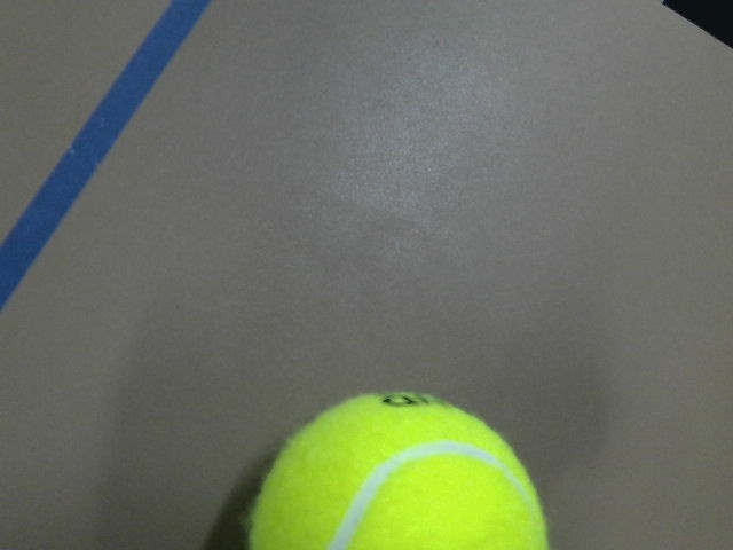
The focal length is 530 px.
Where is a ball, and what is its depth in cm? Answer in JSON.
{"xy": [391, 470], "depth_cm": 10.8}
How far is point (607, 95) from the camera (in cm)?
20.5
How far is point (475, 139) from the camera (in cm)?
18.9
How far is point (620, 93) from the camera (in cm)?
20.6
